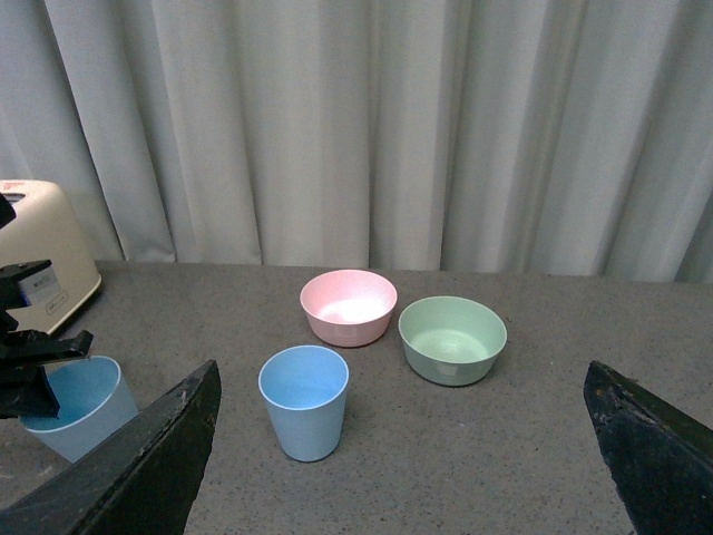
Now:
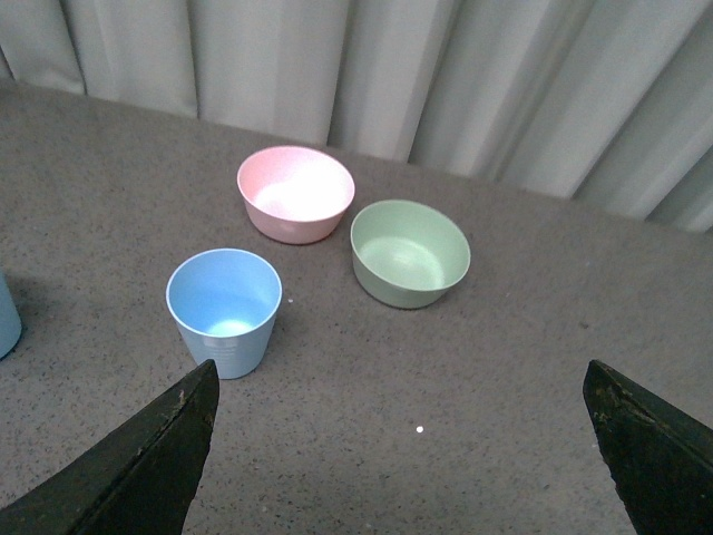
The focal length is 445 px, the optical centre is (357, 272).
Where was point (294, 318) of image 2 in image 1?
[362, 405]
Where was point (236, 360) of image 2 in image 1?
[317, 436]
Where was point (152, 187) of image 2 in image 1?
[232, 320]
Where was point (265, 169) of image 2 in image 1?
[322, 290]
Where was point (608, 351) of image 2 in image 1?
[665, 400]
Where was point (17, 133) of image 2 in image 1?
[129, 296]
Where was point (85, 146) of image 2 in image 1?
[178, 298]
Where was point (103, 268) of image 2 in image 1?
hidden
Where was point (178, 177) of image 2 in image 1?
[252, 310]
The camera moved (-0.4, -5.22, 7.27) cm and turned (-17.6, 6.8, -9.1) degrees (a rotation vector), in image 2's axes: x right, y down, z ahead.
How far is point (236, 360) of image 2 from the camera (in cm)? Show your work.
Match in image 1: (317, 436)
Lens distortion: small
Without the rotation = (317, 436) rotated by (17.6, -6.8, 9.1) degrees = (253, 283)
Parallax in y = 283 − 360 = -77 px
Pixels from centre = 283 − 272 = 11 px
Depth = (focal length × move down − pixels from centre × move ahead) / parallax = (445 × (-5.22) − 11 × 7.27) / (-77) = (-2322.9 − 79.97) / (-77) = -2402.87 / (-77) = 31.2 cm
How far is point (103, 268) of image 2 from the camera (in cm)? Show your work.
Match in image 1: hidden, so can't triangulate
Estimated depth ≈ 39.6 cm
